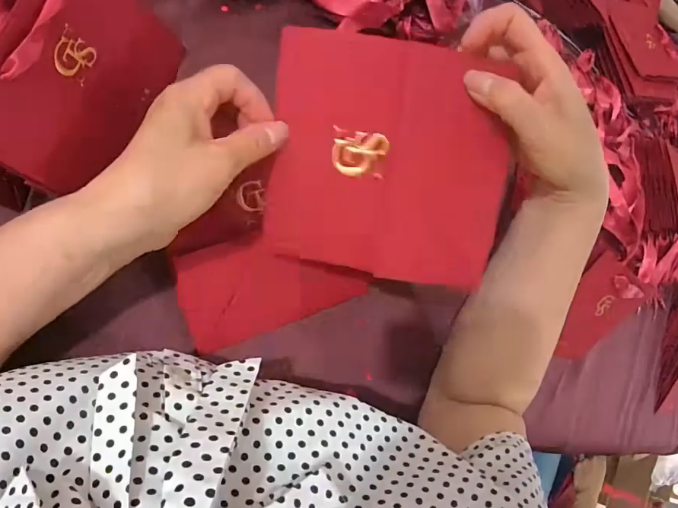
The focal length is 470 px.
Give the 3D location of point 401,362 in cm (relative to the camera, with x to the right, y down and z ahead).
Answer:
(5.2, 8.7, 37.1)

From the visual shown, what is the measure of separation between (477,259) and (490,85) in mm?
103

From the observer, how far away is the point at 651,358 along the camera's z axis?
0.66 meters

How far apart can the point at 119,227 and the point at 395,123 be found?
159 millimetres

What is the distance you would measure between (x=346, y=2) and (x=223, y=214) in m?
0.20

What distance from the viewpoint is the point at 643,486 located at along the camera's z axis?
1.43 m

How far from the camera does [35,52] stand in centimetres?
17.4

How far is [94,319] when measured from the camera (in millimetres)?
255

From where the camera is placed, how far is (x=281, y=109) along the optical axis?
0.26 metres

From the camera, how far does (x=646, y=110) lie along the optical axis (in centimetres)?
62.1

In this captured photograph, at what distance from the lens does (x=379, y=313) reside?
0.36 meters

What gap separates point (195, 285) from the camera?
0.950ft

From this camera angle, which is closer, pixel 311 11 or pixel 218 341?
pixel 218 341

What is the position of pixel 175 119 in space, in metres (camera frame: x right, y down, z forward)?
(-0.077, -0.067, 0.211)

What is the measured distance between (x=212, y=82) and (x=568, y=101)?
0.20 meters

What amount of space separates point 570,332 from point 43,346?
0.54 metres

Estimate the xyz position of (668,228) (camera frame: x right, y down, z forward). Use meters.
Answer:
(0.504, -0.052, 0.577)

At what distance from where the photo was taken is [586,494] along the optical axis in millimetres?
727

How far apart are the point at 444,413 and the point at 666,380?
62.2cm
